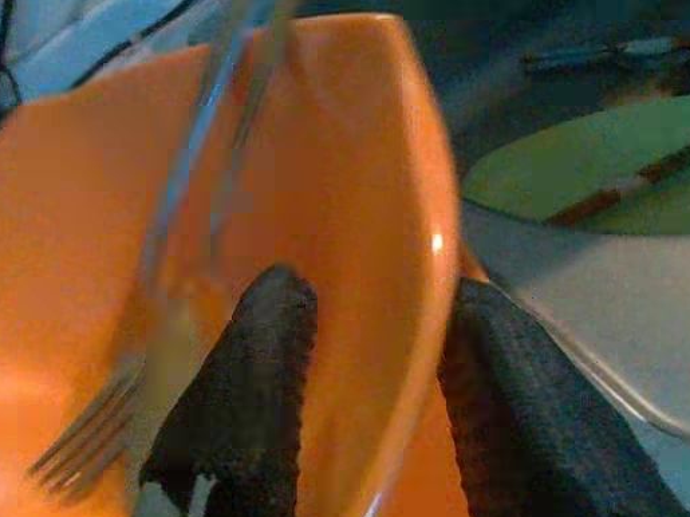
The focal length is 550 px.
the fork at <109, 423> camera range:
184 mm
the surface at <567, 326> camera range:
149 mm
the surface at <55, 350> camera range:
199 mm
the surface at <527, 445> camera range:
64 mm
